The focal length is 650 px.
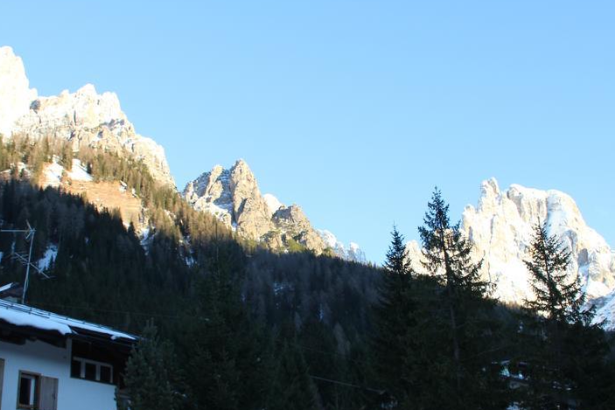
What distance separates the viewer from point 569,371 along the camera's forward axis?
26.3 m

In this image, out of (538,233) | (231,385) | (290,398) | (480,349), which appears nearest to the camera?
(231,385)

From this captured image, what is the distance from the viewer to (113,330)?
29.6 meters

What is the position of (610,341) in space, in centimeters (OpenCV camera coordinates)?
(1272, 575, 2727)

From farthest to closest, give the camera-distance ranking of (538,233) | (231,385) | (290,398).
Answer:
(290,398)
(538,233)
(231,385)

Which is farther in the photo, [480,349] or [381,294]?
[381,294]

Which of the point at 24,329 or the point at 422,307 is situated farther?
the point at 422,307

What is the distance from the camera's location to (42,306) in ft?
250

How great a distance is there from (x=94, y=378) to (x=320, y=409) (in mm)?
36294

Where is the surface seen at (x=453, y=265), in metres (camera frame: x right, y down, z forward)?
(5.79, 2.40, 25.83)

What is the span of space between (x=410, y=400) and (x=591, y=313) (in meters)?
8.90

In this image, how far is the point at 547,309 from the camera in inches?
1073

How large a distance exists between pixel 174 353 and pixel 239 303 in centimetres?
295

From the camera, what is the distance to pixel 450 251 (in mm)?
26021

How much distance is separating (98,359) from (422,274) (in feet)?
44.6

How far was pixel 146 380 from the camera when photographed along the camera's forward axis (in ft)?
63.8

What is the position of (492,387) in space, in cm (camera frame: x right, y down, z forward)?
(681, 672, 2376)

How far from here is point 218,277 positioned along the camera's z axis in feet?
75.2

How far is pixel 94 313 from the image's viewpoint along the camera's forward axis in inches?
2942

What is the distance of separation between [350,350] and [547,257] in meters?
35.3

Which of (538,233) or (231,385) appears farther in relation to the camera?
(538,233)

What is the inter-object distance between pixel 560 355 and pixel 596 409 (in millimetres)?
2411

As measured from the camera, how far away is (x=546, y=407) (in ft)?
84.5
